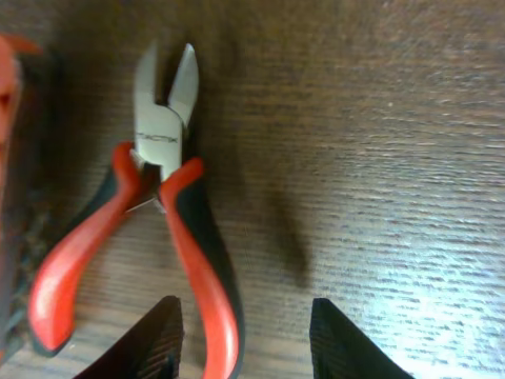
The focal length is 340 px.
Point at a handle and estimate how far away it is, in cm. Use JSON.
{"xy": [197, 238], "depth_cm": 9.8}
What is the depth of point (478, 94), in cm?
8.2
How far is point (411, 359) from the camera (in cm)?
10.8
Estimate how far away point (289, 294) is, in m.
0.11
